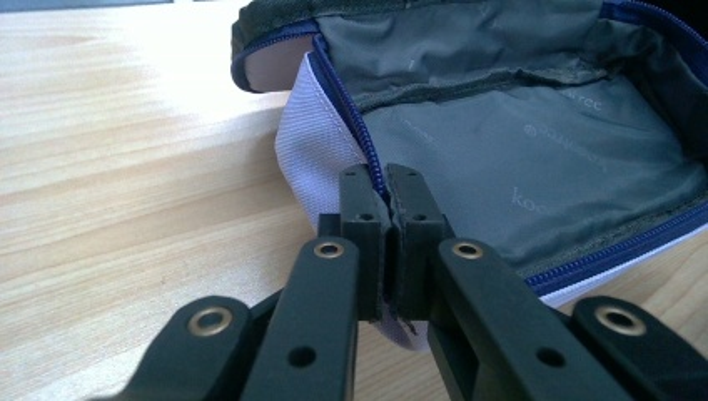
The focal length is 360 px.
- Say the depth of the spot at 475,194. Give it in inches. Round it. Digits only.
= 6
- Report the point-to-point distance between the spot at 548,192 and the spot at 386,146. Give it in inches. Round it. Digits only.
= 3
- Find the pouch and give the pixel. Don't guess: give "absent" if it isn't shown.
= 520,141
